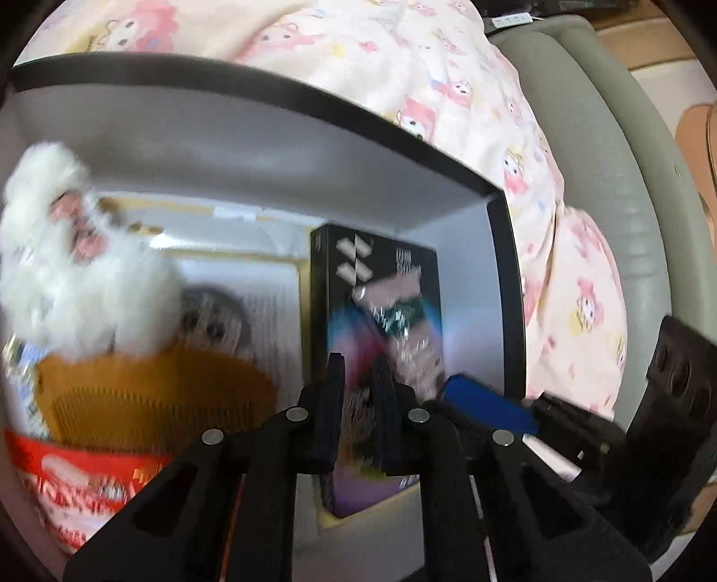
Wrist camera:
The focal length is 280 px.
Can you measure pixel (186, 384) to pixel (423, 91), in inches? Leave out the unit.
14.7

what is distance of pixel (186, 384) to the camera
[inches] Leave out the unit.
3.7

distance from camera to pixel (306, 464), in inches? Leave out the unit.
2.6

